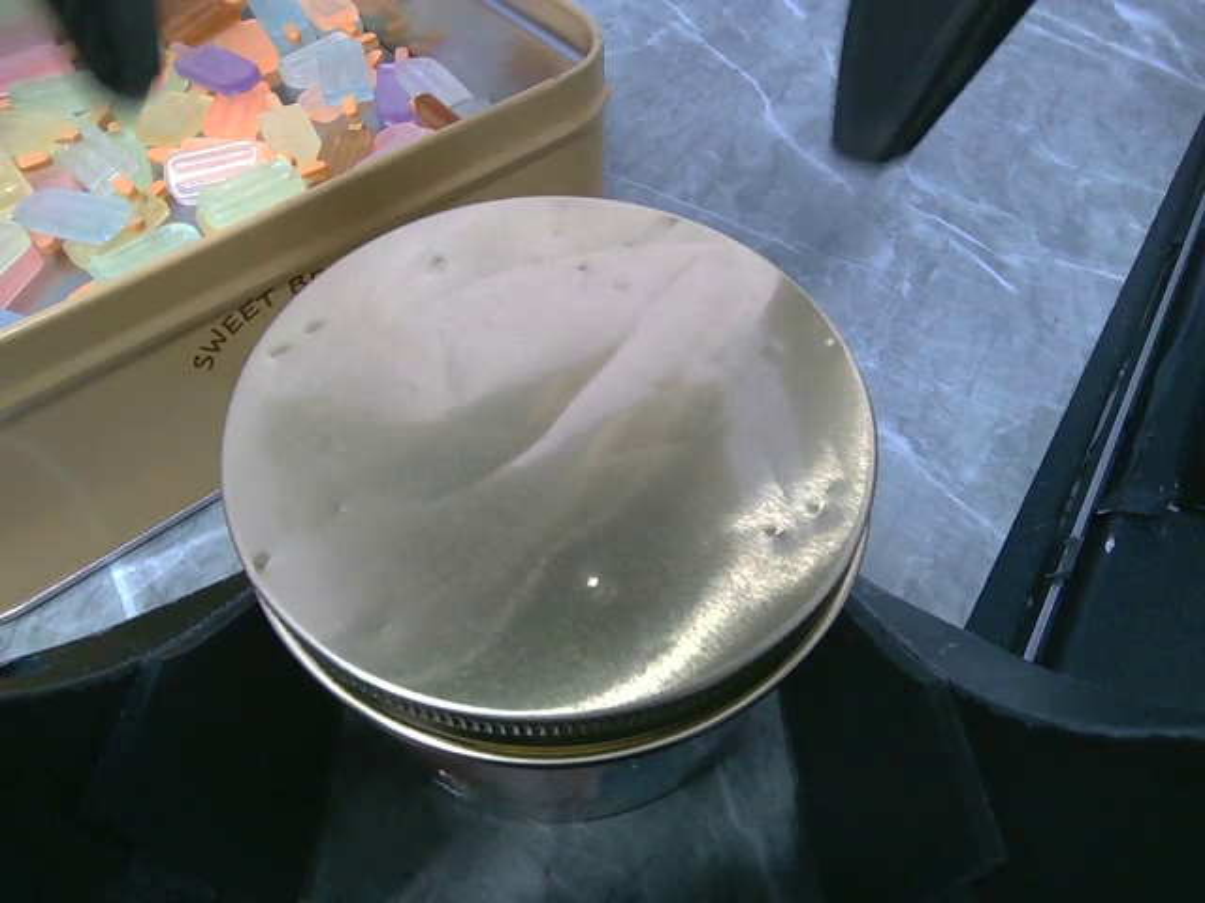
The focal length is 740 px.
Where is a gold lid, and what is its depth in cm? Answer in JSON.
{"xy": [546, 452], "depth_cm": 8.7}
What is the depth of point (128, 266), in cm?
18.7
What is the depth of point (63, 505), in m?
0.136
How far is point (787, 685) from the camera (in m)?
0.127
